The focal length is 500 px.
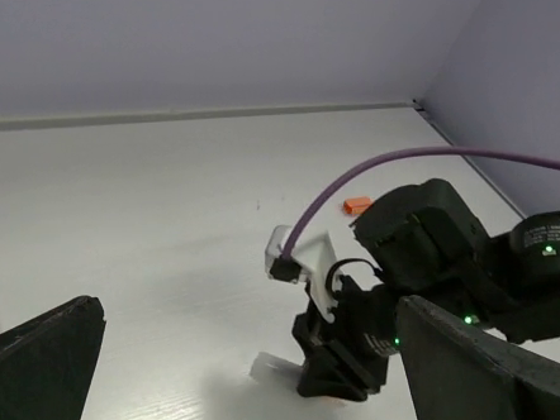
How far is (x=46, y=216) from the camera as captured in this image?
536 millimetres

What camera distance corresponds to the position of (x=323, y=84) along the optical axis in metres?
0.897

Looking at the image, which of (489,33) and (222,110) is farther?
(489,33)

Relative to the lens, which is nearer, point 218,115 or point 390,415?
point 390,415

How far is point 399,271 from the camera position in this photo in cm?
34.2

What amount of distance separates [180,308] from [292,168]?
302 millimetres

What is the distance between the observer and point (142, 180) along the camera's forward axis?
24.52 inches

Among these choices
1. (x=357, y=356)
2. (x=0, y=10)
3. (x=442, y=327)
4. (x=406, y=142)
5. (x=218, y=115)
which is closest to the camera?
(x=442, y=327)

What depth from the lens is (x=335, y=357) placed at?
1.332 feet

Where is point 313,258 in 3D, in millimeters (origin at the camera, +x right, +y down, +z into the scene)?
(26, 38, 382)

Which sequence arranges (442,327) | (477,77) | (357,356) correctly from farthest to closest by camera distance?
(477,77) → (357,356) → (442,327)

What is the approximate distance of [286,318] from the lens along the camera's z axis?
540 mm

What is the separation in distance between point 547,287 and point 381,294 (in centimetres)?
11.5

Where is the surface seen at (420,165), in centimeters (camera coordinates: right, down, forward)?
(23.6, -7.5, 85.0)

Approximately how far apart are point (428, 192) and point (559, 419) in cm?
27.3

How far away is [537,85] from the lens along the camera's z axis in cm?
85.6

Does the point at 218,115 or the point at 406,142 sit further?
the point at 406,142

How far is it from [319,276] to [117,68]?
46.1 centimetres

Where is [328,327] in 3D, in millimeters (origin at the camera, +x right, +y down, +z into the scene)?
(39, 93, 389)

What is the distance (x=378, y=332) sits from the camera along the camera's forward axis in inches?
14.95

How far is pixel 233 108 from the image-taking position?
0.825m

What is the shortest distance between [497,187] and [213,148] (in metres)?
0.513
